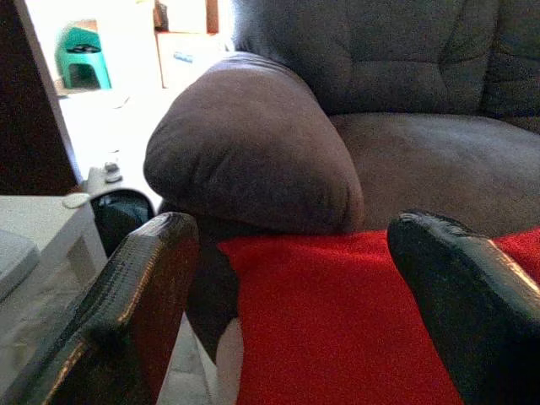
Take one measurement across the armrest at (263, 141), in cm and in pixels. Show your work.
True span ≈ 22.8 cm
Edges: (162, 120), (351, 160)
Span in pixels = √((351 - 162)² + (160 - 120)²) = 193 px
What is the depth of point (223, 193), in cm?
34.8
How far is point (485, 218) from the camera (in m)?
0.46
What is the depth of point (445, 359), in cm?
7.6
